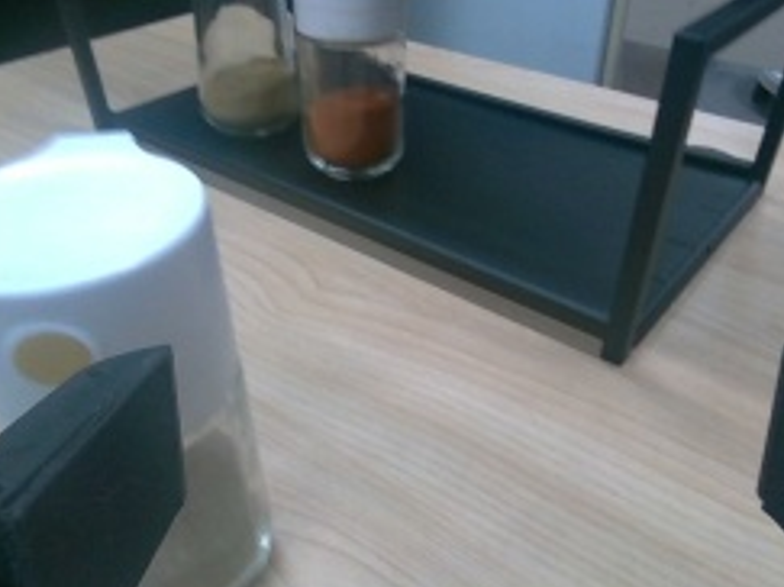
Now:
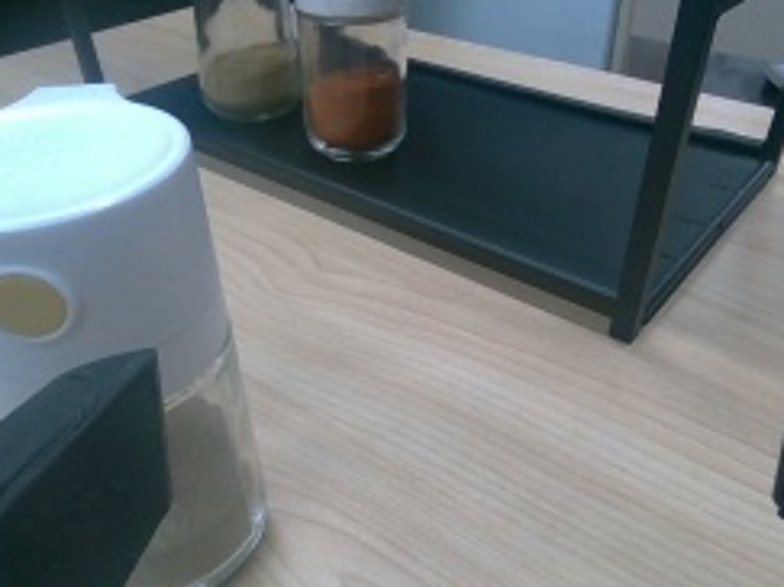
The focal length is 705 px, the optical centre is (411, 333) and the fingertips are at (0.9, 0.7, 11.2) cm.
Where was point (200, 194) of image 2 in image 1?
[213, 242]
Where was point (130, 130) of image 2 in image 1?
[151, 189]
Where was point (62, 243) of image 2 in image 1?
[89, 303]
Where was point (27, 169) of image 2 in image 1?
[54, 228]
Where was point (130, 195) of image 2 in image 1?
[153, 256]
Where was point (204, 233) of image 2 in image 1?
[217, 280]
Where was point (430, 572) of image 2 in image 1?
out of view
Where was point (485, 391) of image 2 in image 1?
[481, 413]
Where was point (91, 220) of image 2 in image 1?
[117, 282]
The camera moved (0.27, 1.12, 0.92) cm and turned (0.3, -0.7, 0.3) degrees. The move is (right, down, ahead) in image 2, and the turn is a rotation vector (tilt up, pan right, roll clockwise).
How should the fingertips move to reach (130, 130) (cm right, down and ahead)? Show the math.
Match in image 1: (151, 189)
Lens distortion: small
Without the rotation = (151, 189) rotated by (-0.3, 0.7, -0.3) degrees = (160, 195)
Shift in y = 195 - 130 = 65 px
Pixels from centre = 195 - 333 = -138 px
Depth = (focal length * move down - pixels from centre * move ahead) / shift = (705 * 1.12 - (-138) * 0.92) / 65 = (789.6 - (-126.96)) / 65 = 916.56 / 65 = 14.1 cm
Right of the camera = (x - centre x) * depth / focal length = (130 - 411) * 14.1 / 705 = -5.6 cm
Down from the camera = (y - centre y) * depth / focal length = (130 - 333) * 14.1 / 705 = -4.1 cm
Offset = (right, down, depth) - fingertips = (-5.6, -4.1, 14.1) - (0.9, 0.7, 11.2) = (-6.5, -4.8, 2.9) cm
If I closed now, would that point be between the fingertips? no
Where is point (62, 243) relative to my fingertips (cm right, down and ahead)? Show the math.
Match in image 1: (89, 303)
Lens distortion: small
Without the rotation = (89, 303) rotated by (-0.3, 0.7, -0.3) degrees = (99, 309)
Shift in y = 309 - 243 = 66 px
Pixels from centre = 309 - 333 = -24 px
Depth = (focal length * move down - pixels from centre * move ahead) / shift = (705 * 1.12 - (-24) * 0.92) / 66 = (789.6 - (-22.08)) / 66 = 811.68 / 66 = 12.3 cm
Right of the camera = (x - centre x) * depth / focal length = (62 - 411) * 12.3 / 705 = -6.1 cm
Down from the camera = (y - centre y) * depth / focal length = (243 - 333) * 12.3 / 705 = -1.6 cm
Offset = (right, down, depth) - fingertips = (-6.1, -1.6, 12.3) - (0.9, 0.7, 11.2) = (-7.0, -2.3, 1.1) cm
If I closed now, would that point be between the fingertips? no
